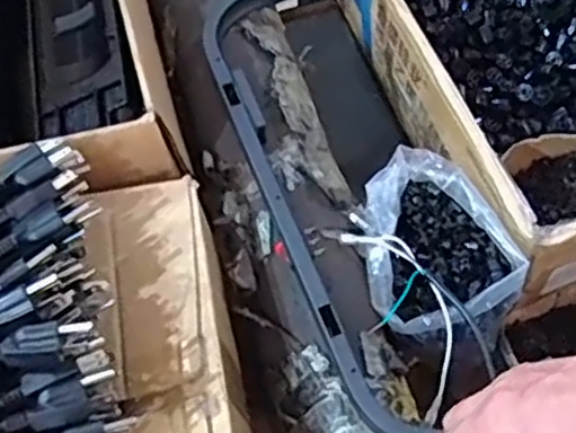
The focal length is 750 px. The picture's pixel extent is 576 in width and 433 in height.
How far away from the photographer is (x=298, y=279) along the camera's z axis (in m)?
0.64

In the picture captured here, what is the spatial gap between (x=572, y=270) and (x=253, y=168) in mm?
361

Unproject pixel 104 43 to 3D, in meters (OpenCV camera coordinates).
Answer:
(-0.212, -0.202, 0.892)

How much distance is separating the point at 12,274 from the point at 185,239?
0.14 meters

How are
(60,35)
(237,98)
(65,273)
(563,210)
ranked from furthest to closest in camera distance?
1. (60,35)
2. (563,210)
3. (237,98)
4. (65,273)

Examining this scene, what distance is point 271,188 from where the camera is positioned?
2.144 feet

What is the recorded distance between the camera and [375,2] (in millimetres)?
840

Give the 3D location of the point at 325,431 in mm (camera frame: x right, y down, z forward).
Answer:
(30, 168, 600)

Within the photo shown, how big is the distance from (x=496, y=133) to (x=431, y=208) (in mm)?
194

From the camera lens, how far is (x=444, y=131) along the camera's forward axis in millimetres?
767

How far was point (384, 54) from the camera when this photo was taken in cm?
88.9

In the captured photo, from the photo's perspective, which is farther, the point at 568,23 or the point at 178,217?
the point at 568,23

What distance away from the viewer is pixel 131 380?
1.944 ft

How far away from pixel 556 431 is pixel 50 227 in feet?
1.23

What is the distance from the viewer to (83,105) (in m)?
0.86

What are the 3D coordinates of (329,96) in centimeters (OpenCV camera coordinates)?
(6.1, -17.4, 107.6)

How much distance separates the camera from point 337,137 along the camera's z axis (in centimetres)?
107.9

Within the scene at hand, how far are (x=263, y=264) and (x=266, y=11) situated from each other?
0.987 ft

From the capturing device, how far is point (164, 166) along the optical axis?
65.5 cm

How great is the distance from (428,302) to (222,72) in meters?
0.29

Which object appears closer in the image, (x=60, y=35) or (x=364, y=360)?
(x=364, y=360)

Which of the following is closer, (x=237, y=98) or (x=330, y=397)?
(x=330, y=397)

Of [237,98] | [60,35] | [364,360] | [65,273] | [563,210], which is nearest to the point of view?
[65,273]
